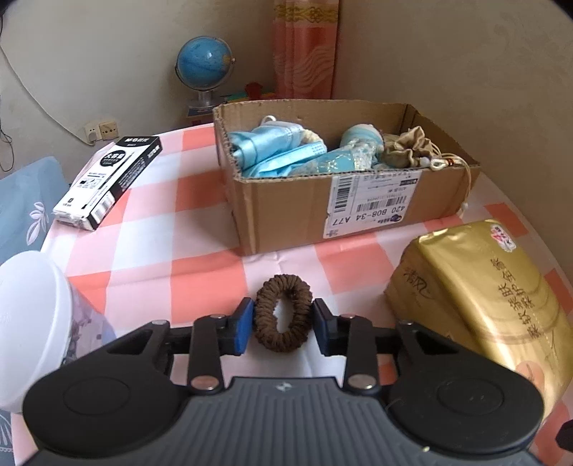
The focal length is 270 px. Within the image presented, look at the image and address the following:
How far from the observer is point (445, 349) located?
68 mm

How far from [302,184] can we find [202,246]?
98 mm

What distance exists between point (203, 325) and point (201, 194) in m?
0.178

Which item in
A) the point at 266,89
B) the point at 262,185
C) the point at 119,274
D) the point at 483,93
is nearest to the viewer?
the point at 262,185

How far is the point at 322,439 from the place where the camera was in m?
0.040

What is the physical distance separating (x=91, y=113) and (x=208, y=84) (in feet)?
1.891

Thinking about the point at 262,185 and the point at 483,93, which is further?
the point at 483,93

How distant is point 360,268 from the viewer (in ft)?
0.626

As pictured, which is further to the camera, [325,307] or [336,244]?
[336,244]

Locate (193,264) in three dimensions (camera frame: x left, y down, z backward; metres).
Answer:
(0.068, 0.019, -0.191)

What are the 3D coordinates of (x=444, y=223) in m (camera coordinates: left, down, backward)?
(-0.157, -0.016, -0.226)

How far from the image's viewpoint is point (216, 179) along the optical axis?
26.3 centimetres

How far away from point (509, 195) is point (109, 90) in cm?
131.2

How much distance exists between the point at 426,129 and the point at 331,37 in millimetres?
572

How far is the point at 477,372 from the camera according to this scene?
5.1 cm

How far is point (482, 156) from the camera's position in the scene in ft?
0.997

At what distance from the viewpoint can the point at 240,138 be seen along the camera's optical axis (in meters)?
0.191

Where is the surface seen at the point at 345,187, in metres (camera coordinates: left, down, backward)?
(-0.039, -0.033, -0.164)

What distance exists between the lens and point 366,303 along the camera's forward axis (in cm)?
17.2

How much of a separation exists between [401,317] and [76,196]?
0.316 m

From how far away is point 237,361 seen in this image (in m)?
0.143

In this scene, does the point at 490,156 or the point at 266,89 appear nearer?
the point at 490,156

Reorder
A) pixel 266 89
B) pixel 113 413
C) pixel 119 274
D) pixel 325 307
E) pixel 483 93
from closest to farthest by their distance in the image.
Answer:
1. pixel 113 413
2. pixel 325 307
3. pixel 119 274
4. pixel 483 93
5. pixel 266 89
